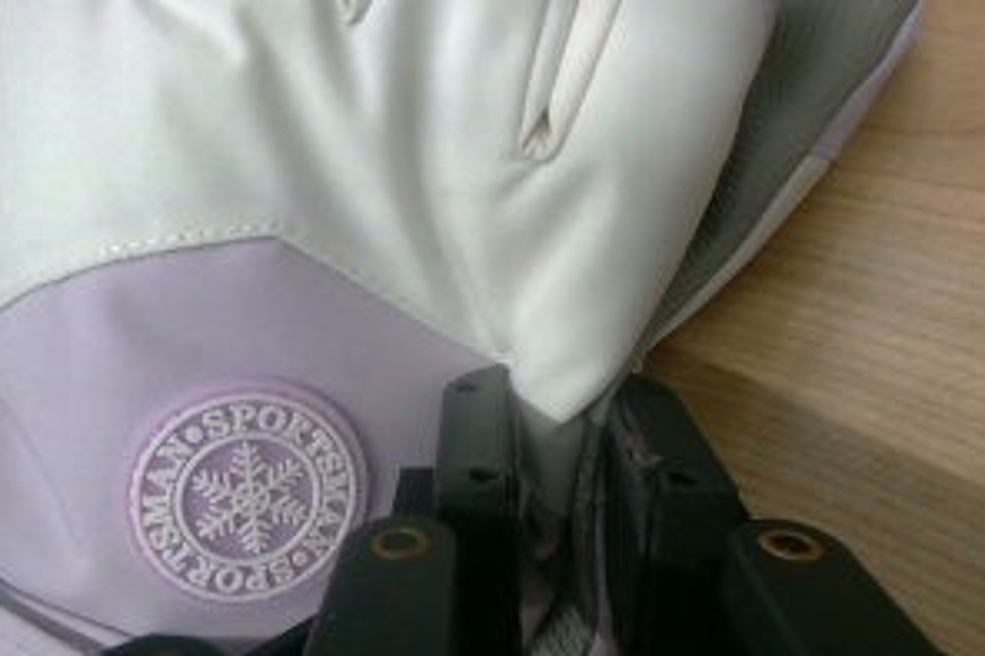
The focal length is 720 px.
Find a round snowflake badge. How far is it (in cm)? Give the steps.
Location: (244, 487)
Opposite edges: (135, 523), (358, 468)
Apparent span = sqrt((358 - 135)^2 + (523 - 468)^2) = 230 px
Actual span ≈ 2.9 cm
Depth = focal length * actual span / apparent span = 720 * 2.9 / 230 = 9.1 cm
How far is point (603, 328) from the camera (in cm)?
9.4
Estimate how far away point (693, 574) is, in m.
0.076
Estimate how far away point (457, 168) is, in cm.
9.4
